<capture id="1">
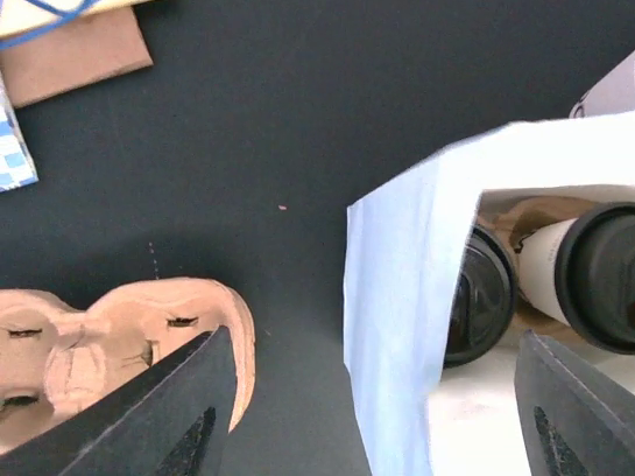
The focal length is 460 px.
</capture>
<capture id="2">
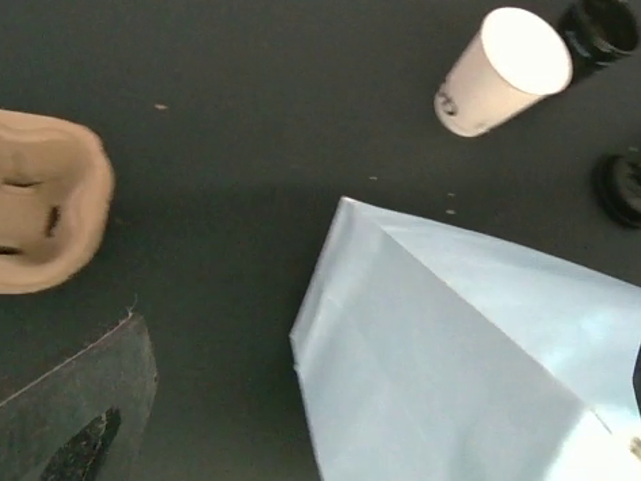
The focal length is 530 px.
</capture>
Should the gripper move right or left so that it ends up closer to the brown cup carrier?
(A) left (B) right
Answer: A
